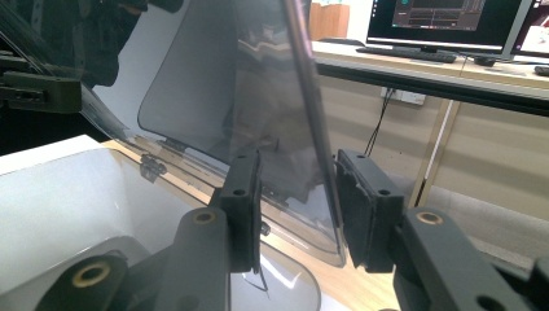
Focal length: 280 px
<question>What depth does the camera see the spot at pixel (52, 172) at? [m]</question>
<answer>That's 0.227 meters.</answer>
<question>What is the range offset of the spot at pixel (417, 197) behind the spot at pixel (18, 204)? [m]</question>
<answer>Around 1.093 meters deeper.</answer>
<question>Check: the spot at pixel (412, 125) nearer than 0.8 meters to camera? (Y/N)</question>
<answer>N.</answer>
